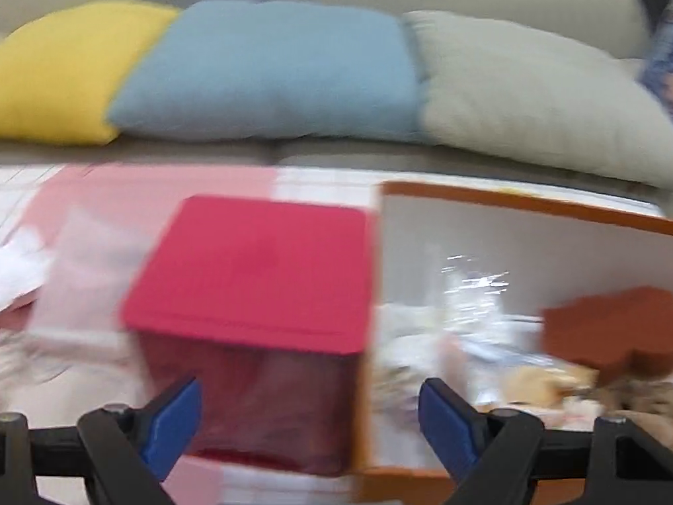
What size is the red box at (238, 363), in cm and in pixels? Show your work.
Real size ≈ 15.5 cm
Edges: (225, 458), (262, 200)
Size in pixels = √((262 - 225)² + (458 - 200)²) = 261 px
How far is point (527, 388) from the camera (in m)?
0.23
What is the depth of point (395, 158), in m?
0.62
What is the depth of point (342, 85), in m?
0.59
